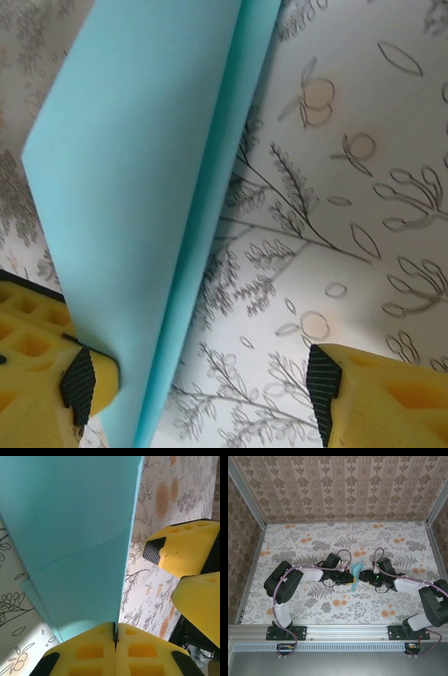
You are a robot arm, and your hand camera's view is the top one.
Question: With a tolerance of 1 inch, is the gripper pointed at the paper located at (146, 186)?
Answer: no

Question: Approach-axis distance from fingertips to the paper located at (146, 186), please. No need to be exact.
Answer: 0.03 meters

